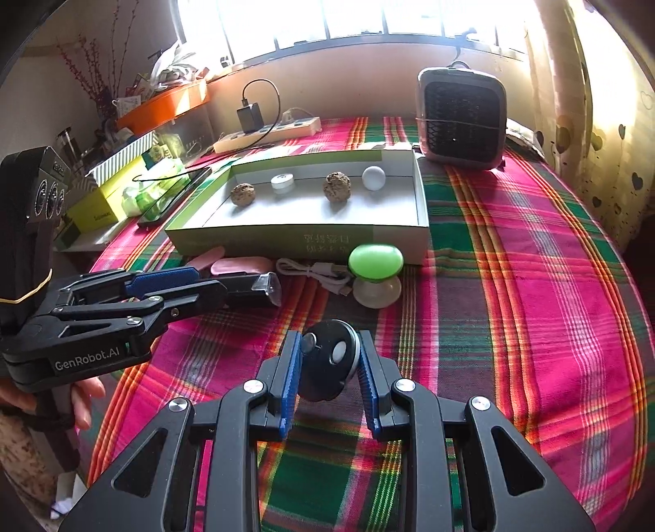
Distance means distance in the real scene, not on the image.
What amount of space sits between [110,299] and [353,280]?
178mm

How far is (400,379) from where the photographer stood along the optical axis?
0.081 m

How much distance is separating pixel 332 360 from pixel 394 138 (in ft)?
1.336

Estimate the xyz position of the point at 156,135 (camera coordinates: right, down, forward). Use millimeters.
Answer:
(-411, -339, 443)

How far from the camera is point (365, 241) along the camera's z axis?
0.561ft

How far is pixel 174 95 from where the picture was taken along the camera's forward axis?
1.351 ft

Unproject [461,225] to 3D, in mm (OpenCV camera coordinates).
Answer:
(122, -44, 200)

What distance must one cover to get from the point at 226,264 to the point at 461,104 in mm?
302

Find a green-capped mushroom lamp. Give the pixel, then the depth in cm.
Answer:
(375,262), 14.8 cm

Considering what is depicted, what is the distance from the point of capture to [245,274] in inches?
6.75

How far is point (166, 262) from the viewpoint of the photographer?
0.802ft

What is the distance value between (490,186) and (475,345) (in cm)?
21.2

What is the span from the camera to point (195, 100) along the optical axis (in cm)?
47.9

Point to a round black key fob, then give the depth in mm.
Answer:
(328, 360), 105 mm

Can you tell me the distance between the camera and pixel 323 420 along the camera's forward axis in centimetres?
11.8

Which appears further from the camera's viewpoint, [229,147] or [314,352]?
[229,147]

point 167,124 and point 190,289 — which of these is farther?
point 167,124

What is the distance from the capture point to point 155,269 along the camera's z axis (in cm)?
24.2

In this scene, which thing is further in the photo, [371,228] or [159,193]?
[159,193]
